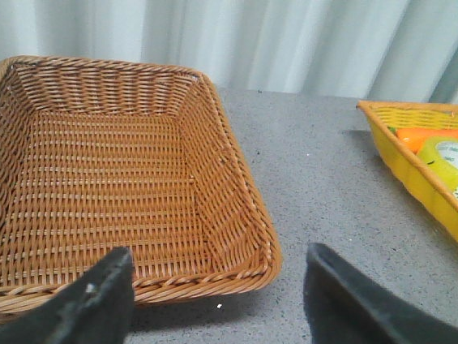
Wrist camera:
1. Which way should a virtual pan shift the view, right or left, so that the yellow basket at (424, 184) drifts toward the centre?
Right.
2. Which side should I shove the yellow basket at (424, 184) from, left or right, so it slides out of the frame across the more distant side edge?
Right.
